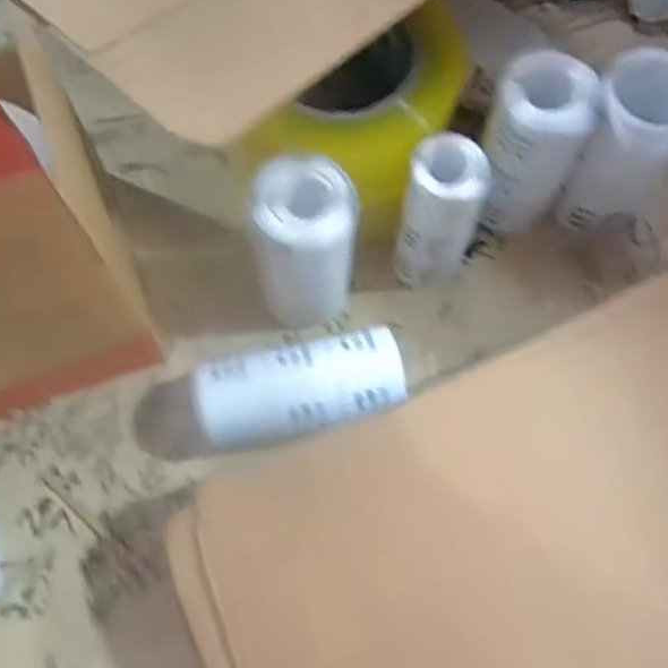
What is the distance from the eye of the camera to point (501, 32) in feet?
1.34

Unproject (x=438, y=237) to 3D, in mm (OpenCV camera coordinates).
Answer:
(50, -46, 347)

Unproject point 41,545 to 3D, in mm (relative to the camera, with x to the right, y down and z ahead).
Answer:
(-140, 101, 354)

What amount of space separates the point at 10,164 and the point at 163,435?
18.6 centimetres

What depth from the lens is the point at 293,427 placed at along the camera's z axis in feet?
1.13

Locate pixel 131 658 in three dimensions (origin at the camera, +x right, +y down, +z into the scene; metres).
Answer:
(-0.092, 0.148, 0.337)

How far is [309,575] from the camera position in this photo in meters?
0.31

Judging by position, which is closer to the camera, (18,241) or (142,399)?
(18,241)

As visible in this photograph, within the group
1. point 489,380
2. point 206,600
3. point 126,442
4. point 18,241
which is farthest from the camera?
point 126,442

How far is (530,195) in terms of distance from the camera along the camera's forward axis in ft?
1.24

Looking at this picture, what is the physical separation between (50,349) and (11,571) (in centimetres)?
10.9

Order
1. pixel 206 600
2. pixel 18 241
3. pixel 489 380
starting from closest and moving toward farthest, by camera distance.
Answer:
1. pixel 18 241
2. pixel 206 600
3. pixel 489 380

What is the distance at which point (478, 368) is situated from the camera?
335mm

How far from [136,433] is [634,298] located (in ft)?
0.84

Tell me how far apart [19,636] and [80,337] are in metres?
0.14

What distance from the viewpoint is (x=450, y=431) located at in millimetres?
328

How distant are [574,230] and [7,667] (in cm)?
36.5

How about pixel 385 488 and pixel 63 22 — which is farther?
pixel 63 22

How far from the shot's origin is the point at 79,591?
1.141ft

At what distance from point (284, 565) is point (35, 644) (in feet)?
0.42

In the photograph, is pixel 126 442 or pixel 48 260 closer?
pixel 48 260

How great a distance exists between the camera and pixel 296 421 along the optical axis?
1.130 feet

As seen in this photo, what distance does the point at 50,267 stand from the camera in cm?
27.4
